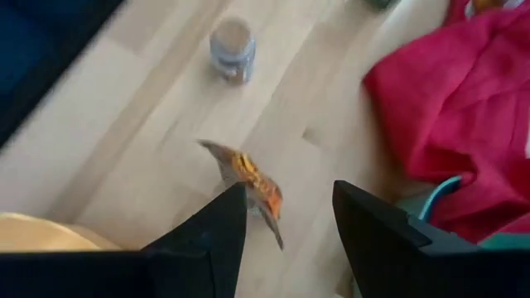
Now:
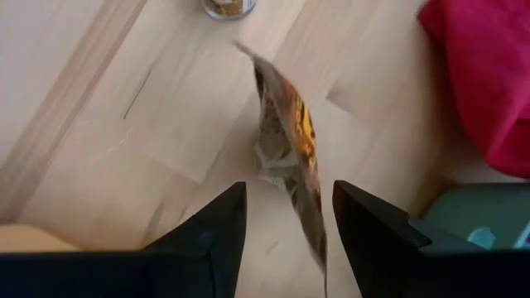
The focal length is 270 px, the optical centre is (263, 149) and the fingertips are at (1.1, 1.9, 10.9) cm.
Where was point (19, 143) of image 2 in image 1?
[80, 170]
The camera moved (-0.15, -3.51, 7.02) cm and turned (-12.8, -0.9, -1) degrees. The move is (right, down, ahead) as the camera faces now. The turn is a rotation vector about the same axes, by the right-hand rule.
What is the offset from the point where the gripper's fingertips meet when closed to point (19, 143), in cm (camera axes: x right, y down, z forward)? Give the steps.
Match in image 1: (80, 170)
Lens distortion: small
Without the rotation = (80, 170) rotated by (12.8, 0.9, 1) degrees = (85, 106)
Disparity in x = 85 - 19 = 66 px
Pixels from centre = 85 - 263 = -178 px
Depth = (focal length * move right - pixels from centre * move ahead) / disparity = (270 * (-0.15) - (-178) * 7.02) / 66 = (-40.5 - (-1249.56)) / 66 = 1209.06 / 66 = 18.3 cm
Right of the camera: about -16.7 cm
Down from the camera: about -0.4 cm
From the fingertips = (right, down, depth) - fingertips = (-16.7, -0.4, 18.3) - (1.1, 1.9, 10.9) = (-17.8, -2.3, 7.4) cm
Between the fingers? no
